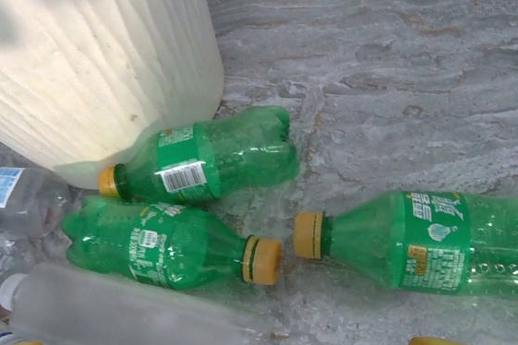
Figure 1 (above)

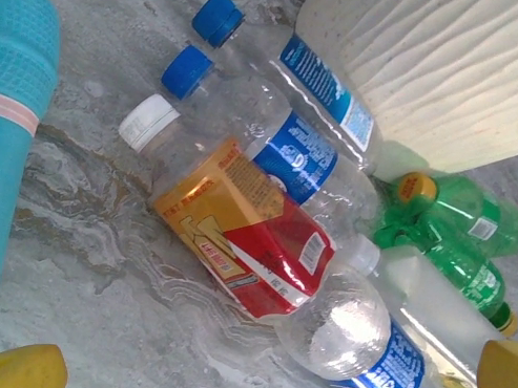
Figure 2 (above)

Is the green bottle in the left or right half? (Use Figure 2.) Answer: Right
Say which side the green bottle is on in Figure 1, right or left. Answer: Left
